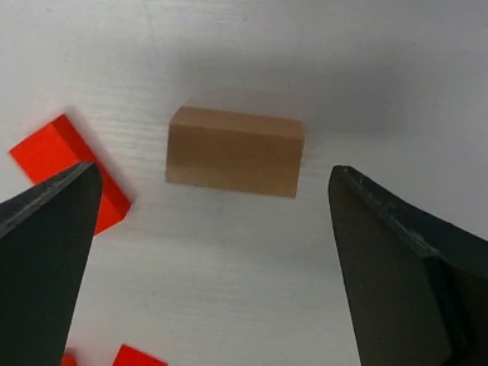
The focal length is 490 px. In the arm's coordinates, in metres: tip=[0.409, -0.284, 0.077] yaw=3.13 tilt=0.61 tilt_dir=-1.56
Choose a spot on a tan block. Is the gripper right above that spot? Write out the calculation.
Tan block: at (218, 149)
Where the gripper would land: (218, 145)
Gap right in the picture ≈ 0.001 m
Gap up in the picture ≈ -0.001 m
Picture right, in the arm's axes = (cos(yaw), sin(yaw)) = (cos(3.13), sin(3.13)) = (-1.000, 0.012)
Picture up, in the arm's axes = (-sin(yaw), cos(yaw)) = (-0.012, -1.000)
Move = gap right × picture right + gap up × picture up = 0.001 × (-1.000, 0.012) + (-0.001) × (-0.012, -1.000) = (-0.001, 0.001) m
New position = tip + move = (0.409, -0.284) + (-0.001, 0.001) = (0.408, -0.283) m
Distance to move = √((-0.001)² + 0.001²) = 0.001 m
Lined up (within 0.02 m)? 0.001 < 0.02, so yes
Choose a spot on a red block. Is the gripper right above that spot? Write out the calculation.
Red block: at (54, 148)
Where the gripper would land: (218, 145)
Gap right in the picture ≈ -0.066 m
Gap up in the picture ≈ -0.007 m
Picture right, in the arm's axes = (cos(yaw), sin(yaw)) = (cos(3.13), sin(3.13)) = (-1.000, 0.012)
Picture up, in the arm's axes = (-sin(yaw), cos(yaw)) = (-0.012, -1.000)
Move = gap right × picture right + gap up × picture up = -0.066 × (-1.000, 0.012) + (-0.007) × (-0.012, -1.000) = (0.066, 0.006) m
New position = tip + move = (0.409, -0.284) + (0.066, 0.006) = (0.475, -0.278) m
Distance to move = √(0.066² + 0.006²) = 0.066 m
Lined up (within 0.02 m)? 0.066 ≥ 0.02, so no
